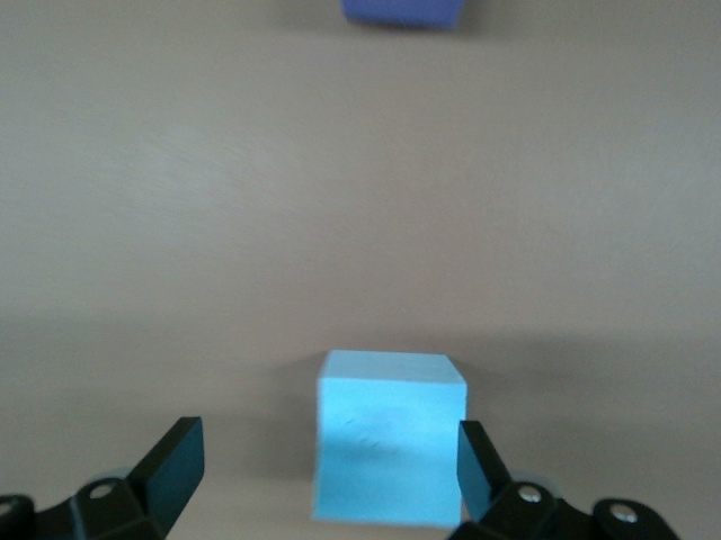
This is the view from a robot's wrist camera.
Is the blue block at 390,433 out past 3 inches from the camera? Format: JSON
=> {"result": true}
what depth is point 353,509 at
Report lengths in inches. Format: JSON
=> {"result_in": 6.7}
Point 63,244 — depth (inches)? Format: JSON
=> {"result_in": 9.2}
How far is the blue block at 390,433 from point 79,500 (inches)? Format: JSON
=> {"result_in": 4.1}
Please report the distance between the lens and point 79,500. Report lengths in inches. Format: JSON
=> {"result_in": 4.0}
